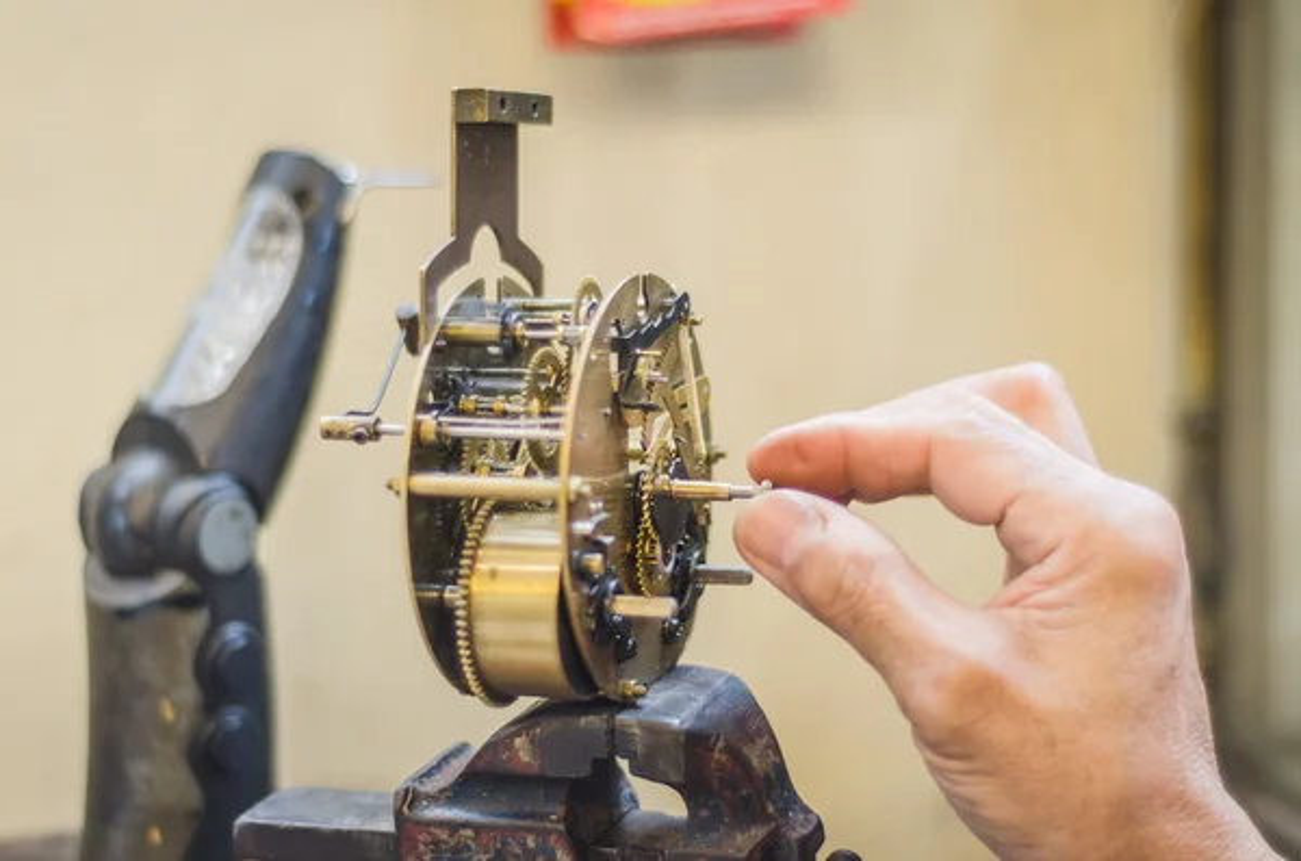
how wide the clock mechanism located at (x=547, y=454) is? [mm]
91
What's the minimum gripper opening that fits around the metal rod located at (x=486, y=486)? [mm]
5
Give an estimate of the overall length of the metal bracket located at (x=484, y=187). [mm]
67
If you stretched a string from the clock mechanism located at (x=547, y=454) straight to the brass gear located at (x=465, y=606), how long would it be? [mm]
45
In the real world, how long is the brass gear located at (x=465, y=606)? [mm]
45
